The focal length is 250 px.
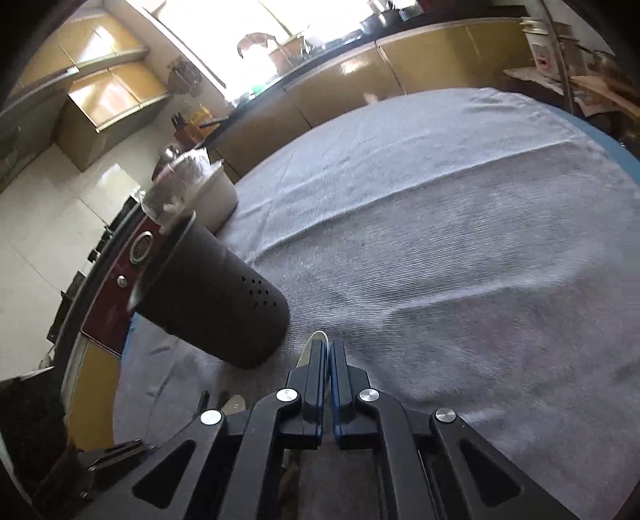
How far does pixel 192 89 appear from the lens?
1.059 m

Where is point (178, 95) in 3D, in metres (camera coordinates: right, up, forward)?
(-0.970, 1.249, 1.060)

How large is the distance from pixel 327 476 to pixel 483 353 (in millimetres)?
100

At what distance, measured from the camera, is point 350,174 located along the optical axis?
258 mm

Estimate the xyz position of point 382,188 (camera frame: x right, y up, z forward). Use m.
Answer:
(0.053, 0.085, 0.209)

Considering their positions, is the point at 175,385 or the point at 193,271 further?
the point at 175,385

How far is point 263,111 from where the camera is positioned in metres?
0.825

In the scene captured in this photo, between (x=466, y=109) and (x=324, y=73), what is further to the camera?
(x=324, y=73)

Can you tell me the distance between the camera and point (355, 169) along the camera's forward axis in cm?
26.0

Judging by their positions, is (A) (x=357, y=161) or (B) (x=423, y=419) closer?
(B) (x=423, y=419)

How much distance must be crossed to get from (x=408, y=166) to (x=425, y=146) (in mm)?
40

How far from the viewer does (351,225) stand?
0.203 metres

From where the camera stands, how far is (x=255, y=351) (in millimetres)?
156

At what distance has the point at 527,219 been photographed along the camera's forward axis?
11.2 centimetres

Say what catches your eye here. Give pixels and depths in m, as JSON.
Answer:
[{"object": "grey cloth", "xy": [460, 260], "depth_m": 0.129}]

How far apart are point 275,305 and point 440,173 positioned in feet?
0.565

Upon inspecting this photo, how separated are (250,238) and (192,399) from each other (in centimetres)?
20.4

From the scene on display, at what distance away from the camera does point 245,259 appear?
0.275 metres
